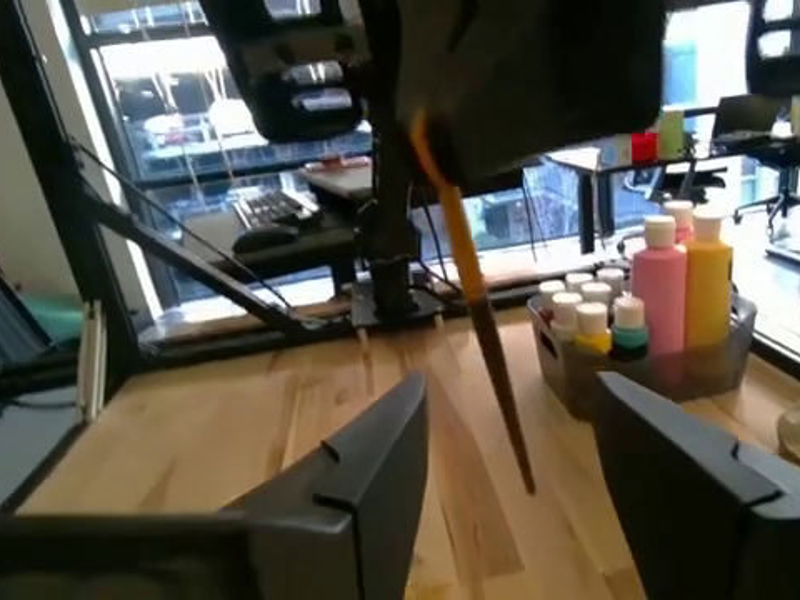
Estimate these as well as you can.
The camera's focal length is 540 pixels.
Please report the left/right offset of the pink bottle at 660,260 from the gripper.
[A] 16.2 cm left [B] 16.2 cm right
B
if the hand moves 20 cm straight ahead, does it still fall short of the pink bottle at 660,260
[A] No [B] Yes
B
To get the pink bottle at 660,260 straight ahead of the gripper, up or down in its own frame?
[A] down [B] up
A
